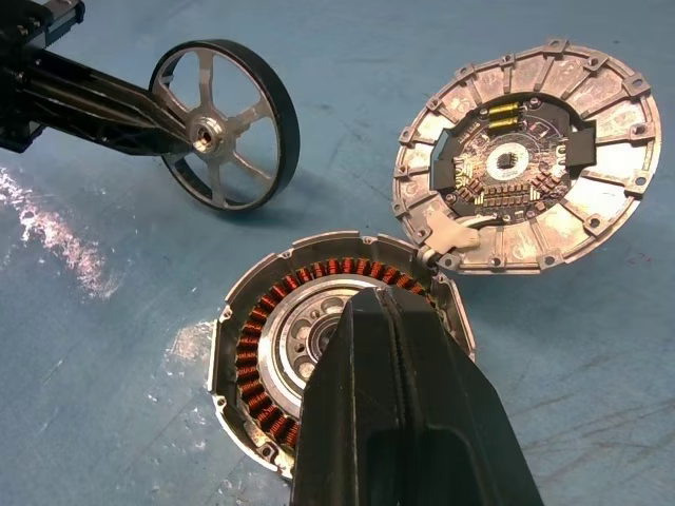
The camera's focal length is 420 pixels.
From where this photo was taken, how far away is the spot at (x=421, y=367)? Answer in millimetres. Maybe 69 millimetres.
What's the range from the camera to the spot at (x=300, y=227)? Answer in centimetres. Somewhere near 22.8 centimetres.
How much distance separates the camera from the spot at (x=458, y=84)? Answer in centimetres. 17.9 centimetres, roughly.
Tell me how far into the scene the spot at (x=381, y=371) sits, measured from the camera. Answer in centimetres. Depth: 6.8 centimetres.
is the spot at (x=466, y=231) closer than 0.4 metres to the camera yes
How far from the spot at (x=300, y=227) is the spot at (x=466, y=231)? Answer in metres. 0.099 metres
